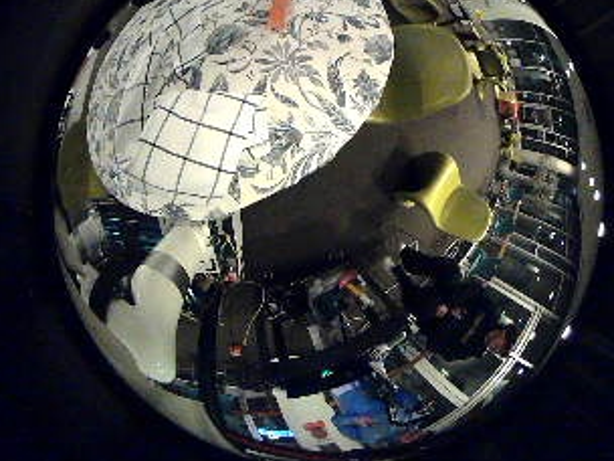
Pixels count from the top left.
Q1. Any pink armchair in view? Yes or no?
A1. No.

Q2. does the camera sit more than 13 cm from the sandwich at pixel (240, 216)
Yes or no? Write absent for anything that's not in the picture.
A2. absent

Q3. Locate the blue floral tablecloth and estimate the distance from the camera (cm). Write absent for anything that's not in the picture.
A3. (318, 71), 18.2 cm

